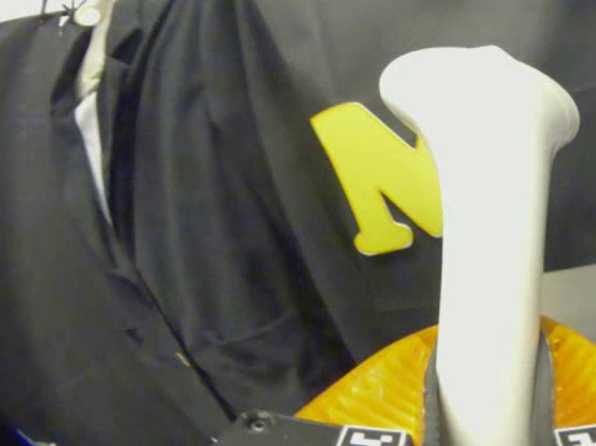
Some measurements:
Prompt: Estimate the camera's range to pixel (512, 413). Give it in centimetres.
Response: 8.8

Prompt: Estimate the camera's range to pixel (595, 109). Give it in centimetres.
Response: 46.0

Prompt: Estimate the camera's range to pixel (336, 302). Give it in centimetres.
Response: 34.6

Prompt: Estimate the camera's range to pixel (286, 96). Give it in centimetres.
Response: 33.9

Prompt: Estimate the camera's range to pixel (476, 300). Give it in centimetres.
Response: 10.8

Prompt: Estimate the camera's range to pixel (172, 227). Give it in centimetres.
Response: 37.2

